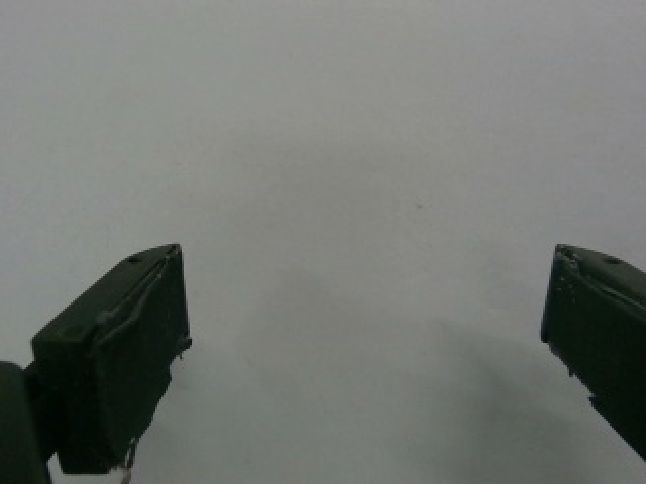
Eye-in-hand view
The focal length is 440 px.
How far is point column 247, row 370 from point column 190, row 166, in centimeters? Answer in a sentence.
The real-world distance between point column 247, row 370 and point column 190, row 166 is approximately 7.5 centimeters.
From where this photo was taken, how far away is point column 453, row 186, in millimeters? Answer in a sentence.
Point column 453, row 186 sits 147 millimeters from the camera.
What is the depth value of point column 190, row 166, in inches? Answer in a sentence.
In this image, the depth of point column 190, row 166 is roughly 6.0 inches.
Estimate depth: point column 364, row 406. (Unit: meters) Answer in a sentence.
Point column 364, row 406 sits 0.114 meters from the camera.
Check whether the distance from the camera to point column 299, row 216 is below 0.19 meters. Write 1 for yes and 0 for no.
1
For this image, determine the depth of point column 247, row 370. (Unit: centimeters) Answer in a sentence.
The distance from the camera to point column 247, row 370 is 11.9 centimeters.
